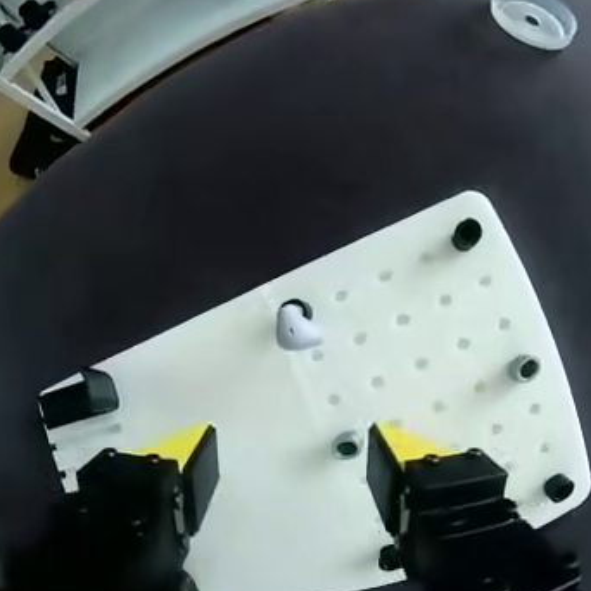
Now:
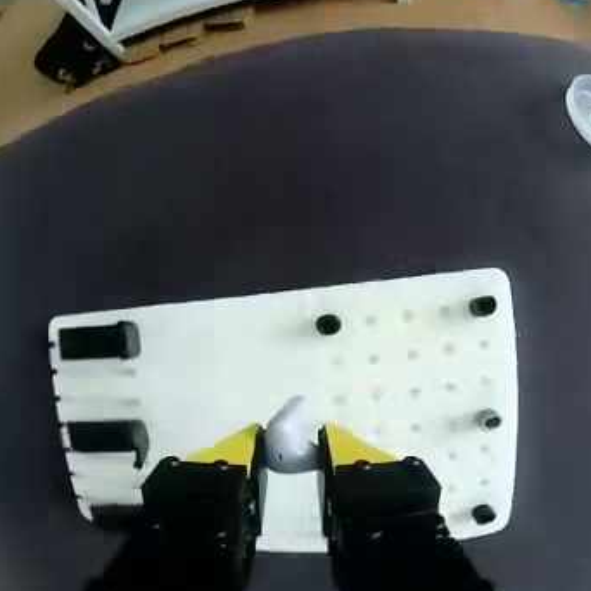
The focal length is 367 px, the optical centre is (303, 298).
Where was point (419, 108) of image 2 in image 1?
[336, 67]
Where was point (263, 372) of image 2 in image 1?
[243, 387]
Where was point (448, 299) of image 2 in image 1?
[425, 242]
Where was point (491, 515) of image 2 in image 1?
[568, 486]
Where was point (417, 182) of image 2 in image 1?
[354, 136]
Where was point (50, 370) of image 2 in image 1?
[50, 446]
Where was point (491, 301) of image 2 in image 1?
[474, 225]
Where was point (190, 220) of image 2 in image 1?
[141, 252]
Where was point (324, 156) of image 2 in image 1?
[252, 145]
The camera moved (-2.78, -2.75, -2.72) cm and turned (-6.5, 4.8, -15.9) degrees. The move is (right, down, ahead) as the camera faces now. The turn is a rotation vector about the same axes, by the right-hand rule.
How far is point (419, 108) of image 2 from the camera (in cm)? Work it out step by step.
Same point in image 1: (336, 67)
Lens distortion: too large to triangulate
Depth ≈ 19.4 cm
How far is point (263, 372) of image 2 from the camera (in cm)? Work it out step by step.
Same point in image 1: (243, 387)
Lens distortion: small
Corrected for the turn = (243, 387) rotated by (6.5, -4.8, 15.9) degrees = (196, 322)
Parallax in x = 196 - 263 = -67 px
Pixels from centre = 196 - 303 = -107 px
Depth = (focal length × move right - pixels from centre × move ahead) / parallax = (367 × (-2.78) - (-107) × (-2.72)) / (-67) = (-1020.26 - 291.04) / (-67) = -1311.3 / (-67) = 19.6 cm
